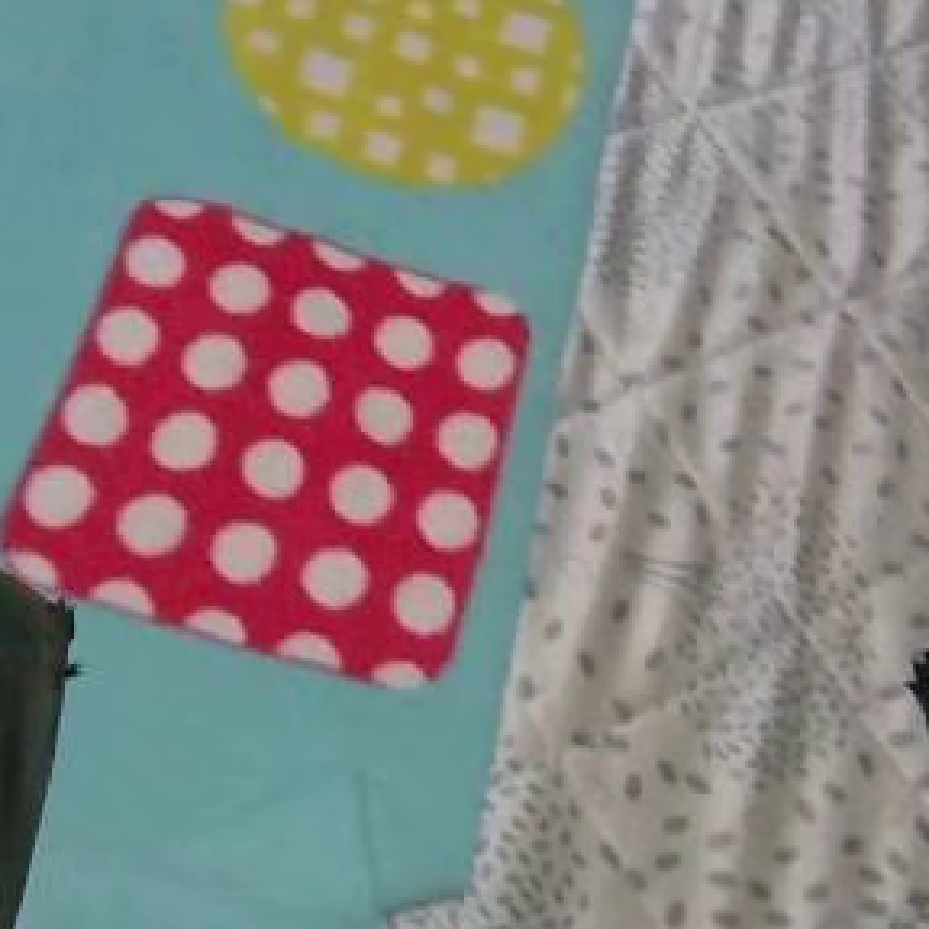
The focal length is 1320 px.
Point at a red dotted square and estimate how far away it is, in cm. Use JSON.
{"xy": [262, 472], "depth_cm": 39.5}
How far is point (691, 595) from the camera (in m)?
0.414
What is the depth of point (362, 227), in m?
0.436
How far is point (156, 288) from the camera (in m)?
0.409
